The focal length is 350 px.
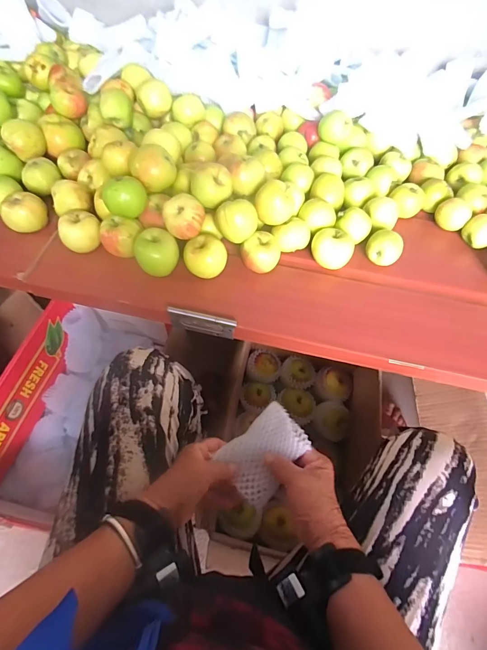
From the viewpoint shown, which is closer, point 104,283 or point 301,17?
point 104,283

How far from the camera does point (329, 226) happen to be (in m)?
0.58

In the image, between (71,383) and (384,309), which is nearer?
(384,309)

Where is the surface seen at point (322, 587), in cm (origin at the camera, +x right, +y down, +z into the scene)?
(7.7, 25.7, 34.4)

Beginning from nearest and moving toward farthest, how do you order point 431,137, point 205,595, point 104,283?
point 205,595 → point 104,283 → point 431,137

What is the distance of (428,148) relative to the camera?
0.70 metres

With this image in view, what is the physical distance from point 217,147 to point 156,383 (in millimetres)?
495

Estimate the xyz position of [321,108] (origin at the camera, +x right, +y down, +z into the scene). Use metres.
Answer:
(0.160, -0.441, 0.715)

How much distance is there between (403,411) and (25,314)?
2.947 ft

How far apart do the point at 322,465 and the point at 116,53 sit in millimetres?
887

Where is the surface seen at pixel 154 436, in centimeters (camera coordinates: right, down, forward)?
(-10.5, 13.2, 41.4)

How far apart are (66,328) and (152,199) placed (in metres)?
0.33

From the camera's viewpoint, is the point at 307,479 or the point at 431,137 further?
the point at 431,137

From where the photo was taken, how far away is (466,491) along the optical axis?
0.38m

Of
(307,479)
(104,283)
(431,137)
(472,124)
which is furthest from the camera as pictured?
(472,124)

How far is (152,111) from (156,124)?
0.05 metres

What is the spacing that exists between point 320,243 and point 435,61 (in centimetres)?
63.7

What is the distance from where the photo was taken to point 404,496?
0.39 m

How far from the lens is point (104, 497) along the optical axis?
14.73 inches

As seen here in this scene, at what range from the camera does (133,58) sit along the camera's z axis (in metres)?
0.76

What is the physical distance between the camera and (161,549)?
0.37m

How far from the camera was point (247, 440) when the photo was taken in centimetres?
43.6

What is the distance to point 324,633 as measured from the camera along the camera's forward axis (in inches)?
12.94
